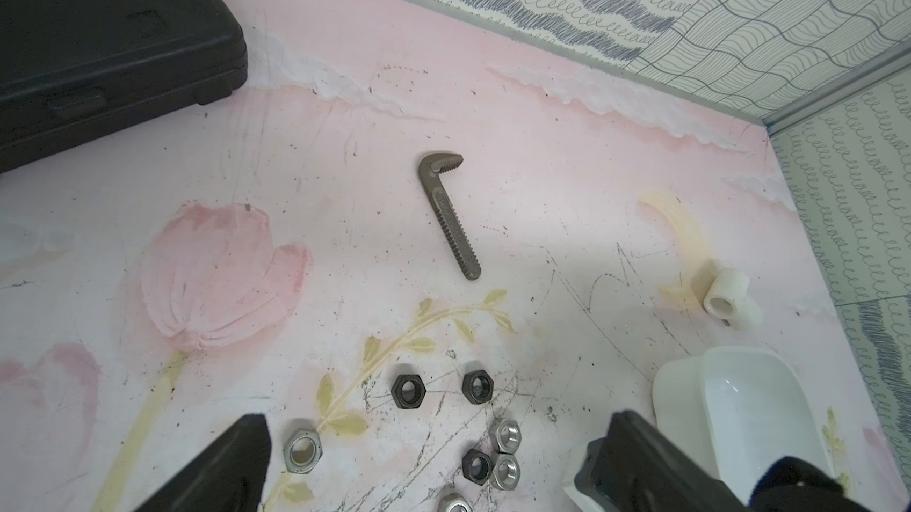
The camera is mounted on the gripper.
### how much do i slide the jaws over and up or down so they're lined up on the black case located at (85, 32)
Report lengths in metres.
left 0.25 m, up 0.09 m

